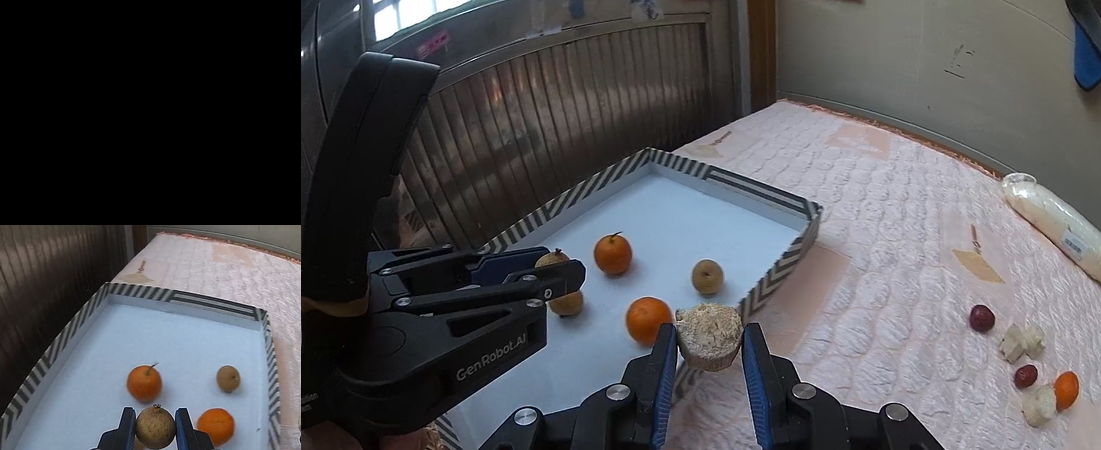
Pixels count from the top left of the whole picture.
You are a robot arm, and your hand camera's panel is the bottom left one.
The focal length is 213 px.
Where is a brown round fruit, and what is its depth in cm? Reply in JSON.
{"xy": [155, 428], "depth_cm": 10.7}
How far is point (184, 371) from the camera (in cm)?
22.2
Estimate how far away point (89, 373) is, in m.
0.220
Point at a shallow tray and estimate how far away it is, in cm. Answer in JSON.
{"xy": [73, 326], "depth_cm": 23.0}
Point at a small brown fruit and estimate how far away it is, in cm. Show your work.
Location: (228, 378)
Edge pixels: (222, 366), (234, 390)
Size in pixels = √((234 − 222)² + (390 − 366)²) = 27 px
True size ≈ 2.6 cm
Depth = focal length × true size ÷ size in pixels = 213 × 2.6 ÷ 27 = 20.5 cm
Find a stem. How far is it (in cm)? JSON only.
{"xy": [148, 369], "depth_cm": 18.5}
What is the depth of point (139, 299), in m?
0.284
